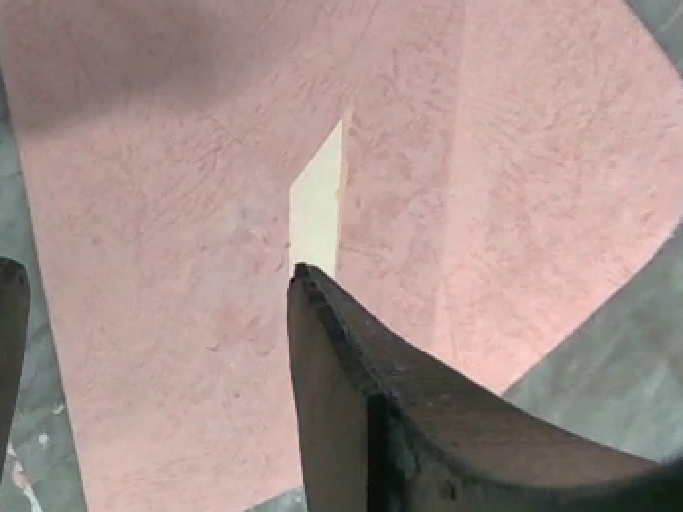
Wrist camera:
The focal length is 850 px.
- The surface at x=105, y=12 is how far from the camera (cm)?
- It's roughly 15.5 centimeters from the lens.
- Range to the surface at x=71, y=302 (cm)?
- 18.5 centimeters from the camera.
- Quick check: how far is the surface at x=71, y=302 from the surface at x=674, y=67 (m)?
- About 0.188 meters.
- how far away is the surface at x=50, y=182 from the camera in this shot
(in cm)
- That's 16.7 centimeters.
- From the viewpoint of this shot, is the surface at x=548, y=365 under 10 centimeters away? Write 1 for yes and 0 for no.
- 0
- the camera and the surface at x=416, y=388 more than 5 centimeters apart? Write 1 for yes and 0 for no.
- 1
